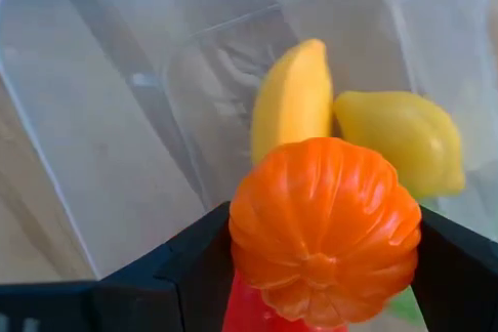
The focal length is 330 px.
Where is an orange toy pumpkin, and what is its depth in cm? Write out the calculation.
Position in the image: (326, 214)
Endpoints: (261, 163), (389, 297)
Span in pixels = sqrt((389 - 261)**2 + (297 - 163)**2) = 185 px
Physical span ~ 4.6 cm
Depth = focal length * physical span / span in pixels = 330 * 4.6 / 185 = 8.2 cm
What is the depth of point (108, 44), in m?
0.169
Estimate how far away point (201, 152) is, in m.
0.177
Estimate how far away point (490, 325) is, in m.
0.062
